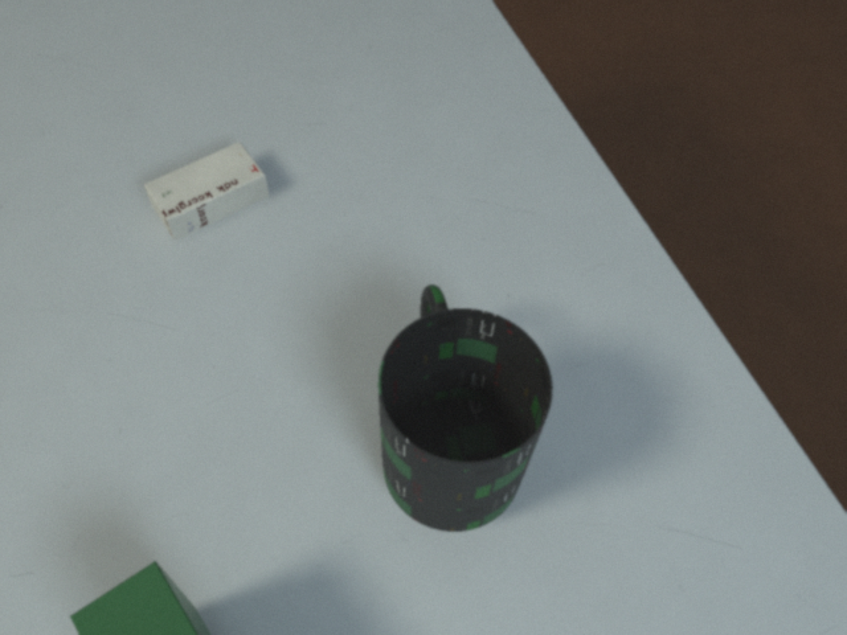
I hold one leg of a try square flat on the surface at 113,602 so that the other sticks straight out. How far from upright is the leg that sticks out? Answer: about 0 deg
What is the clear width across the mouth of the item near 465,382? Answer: about 8.8 centimetres
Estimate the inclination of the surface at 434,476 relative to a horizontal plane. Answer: about 89 deg
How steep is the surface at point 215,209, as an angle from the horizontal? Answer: about 90 deg
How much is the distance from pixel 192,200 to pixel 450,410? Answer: about 24.0 centimetres
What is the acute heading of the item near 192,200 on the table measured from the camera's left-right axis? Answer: about 34 deg
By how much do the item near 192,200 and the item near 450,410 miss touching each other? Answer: about 17.5 centimetres
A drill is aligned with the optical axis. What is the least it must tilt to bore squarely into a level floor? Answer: about 32 deg
